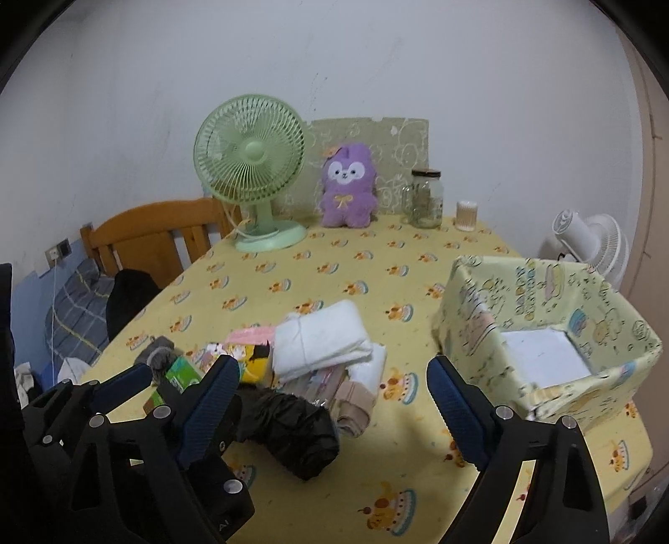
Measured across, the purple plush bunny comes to 12.1 cm.
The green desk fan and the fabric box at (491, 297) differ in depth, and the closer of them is the fabric box.
